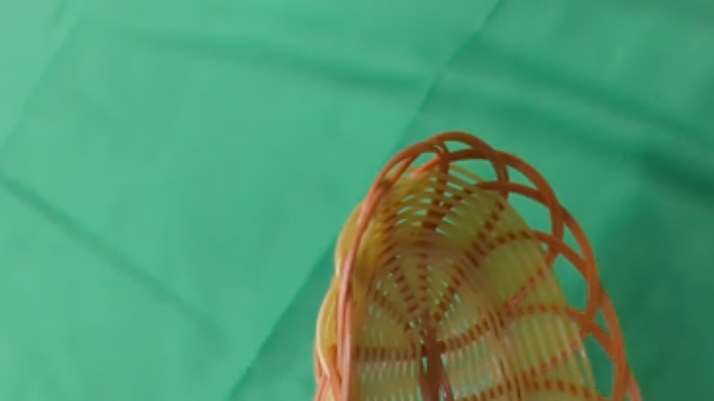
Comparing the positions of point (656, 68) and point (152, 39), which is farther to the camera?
point (152, 39)

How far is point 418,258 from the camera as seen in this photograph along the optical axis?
0.835 feet

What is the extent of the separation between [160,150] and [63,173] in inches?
2.27

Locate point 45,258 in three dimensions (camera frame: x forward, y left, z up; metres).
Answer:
(0.461, 0.163, -0.031)

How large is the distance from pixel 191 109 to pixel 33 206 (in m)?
0.103

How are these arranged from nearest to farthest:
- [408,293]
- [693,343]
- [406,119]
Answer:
[408,293] → [693,343] → [406,119]

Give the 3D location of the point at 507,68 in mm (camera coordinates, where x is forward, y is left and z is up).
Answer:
(392, -67, 59)

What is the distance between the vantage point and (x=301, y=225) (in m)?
0.420

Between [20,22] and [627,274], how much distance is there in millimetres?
334

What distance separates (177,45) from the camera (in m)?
0.440

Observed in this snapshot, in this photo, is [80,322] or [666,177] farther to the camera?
[80,322]

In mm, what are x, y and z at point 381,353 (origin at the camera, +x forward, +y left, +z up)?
(241, -7, -42)

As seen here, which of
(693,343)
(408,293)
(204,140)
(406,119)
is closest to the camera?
(408,293)

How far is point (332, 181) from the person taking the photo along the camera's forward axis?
41.6 centimetres

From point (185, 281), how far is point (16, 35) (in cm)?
16.3

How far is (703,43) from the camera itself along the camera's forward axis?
0.368 metres

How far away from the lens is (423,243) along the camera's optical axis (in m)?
0.255

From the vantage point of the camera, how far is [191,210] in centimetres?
43.7

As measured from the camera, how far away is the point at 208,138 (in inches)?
17.10

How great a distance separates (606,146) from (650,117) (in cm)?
2.2

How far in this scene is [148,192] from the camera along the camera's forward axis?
1.455 feet

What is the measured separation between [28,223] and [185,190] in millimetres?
93

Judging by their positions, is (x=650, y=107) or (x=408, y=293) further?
(x=650, y=107)
